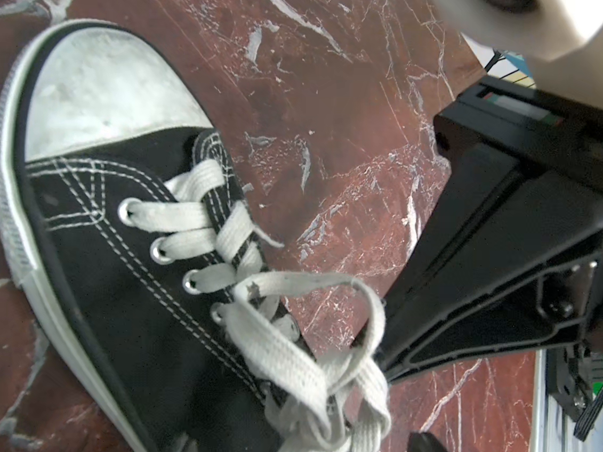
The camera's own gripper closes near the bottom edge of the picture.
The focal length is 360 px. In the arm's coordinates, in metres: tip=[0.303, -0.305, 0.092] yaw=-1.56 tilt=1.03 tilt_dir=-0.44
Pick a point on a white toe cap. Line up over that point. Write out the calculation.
White toe cap: pixel (100, 92)
Spot straight below the gripper: (221, 438)
Offset right in the picture ≈ -0.064 m
Offset up in the picture ≈ 0.108 m
Picture right, in the arm's axes = (cos(yaw), sin(yaw)) = (cos(-1.56), sin(-1.56)) = (0.011, -1.000)
Picture up, in the arm's axes = (-sin(yaw), cos(yaw)) = (1.000, 0.011)
Move = offset right × picture right + offset up × picture up = -0.064 × (0.011, -1.000) + 0.108 × (1.000, 0.011) = (0.107, 0.065) m
New position = tip + move = (0.303, -0.305) + (0.107, 0.065) = (0.410, -0.240) m
Distance to move = √(0.107² + 0.065²) = 0.125 m
Lined up already (within 0.02 m)? 0.125 ≥ 0.02, so no
